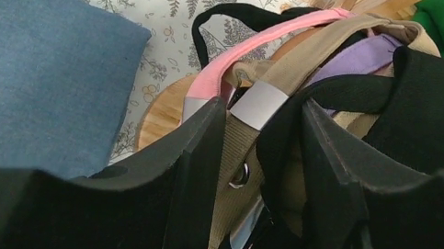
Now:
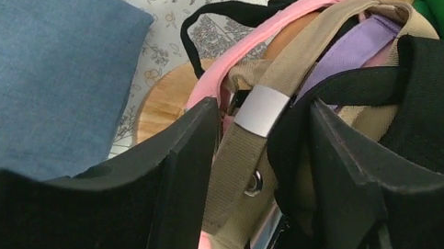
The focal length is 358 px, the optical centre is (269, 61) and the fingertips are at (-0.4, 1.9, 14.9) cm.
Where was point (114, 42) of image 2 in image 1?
[111, 58]
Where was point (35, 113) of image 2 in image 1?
[30, 132]
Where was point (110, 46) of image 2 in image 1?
[107, 62]
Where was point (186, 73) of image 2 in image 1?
[185, 87]
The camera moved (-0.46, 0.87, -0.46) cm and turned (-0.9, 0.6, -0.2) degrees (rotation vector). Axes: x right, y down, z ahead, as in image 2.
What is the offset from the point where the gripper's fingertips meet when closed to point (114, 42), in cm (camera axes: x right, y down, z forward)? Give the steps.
Match in image 1: (111, 58)
Lens distortion: small, but the parallax is too slight for a reliable depth
Depth ≈ 31.4 cm
Right of the camera = (x - centre x) · depth / focal length = (114 - 269) · 31.4 / 358 = -13.6 cm
Down from the camera = (y - centre y) · depth / focal length = (42 - 61) · 31.4 / 358 = -1.7 cm
Offset = (right, down, depth) - fingertips = (-13.6, -1.7, 31.4) - (-0.4, 1.9, 14.9) = (-13.2, -3.6, 16.5) cm
Would the fingertips close on that exact spot? no
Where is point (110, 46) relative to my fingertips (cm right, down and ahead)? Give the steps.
Match in image 1: (107, 62)
Lens distortion: small
Corrected for the turn = (107, 62) rotated by (0.9, -0.6, 0.2) degrees = (102, 56)
Shift in y = 56 - 46 = 10 px
Pixels from centre = 56 - 61 = -5 px
Depth = (focal length · move down - pixels from centre · move ahead) / shift = (358 · 0.87 - (-5) · (-0.46)) / 10 = (311.46 - 2.3) / 10 = 309.16 / 10 = 30.9 cm
Right of the camera = (x - centre x) · depth / focal length = (110 - 269) · 30.9 / 358 = -13.7 cm
Down from the camera = (y - centre y) · depth / focal length = (46 - 61) · 30.9 / 358 = -1.3 cm
Offset = (right, down, depth) - fingertips = (-13.7, -1.3, 30.9) - (-0.4, 1.9, 14.9) = (-13.3, -3.2, 16.0) cm
Would the fingertips close on that exact spot? no
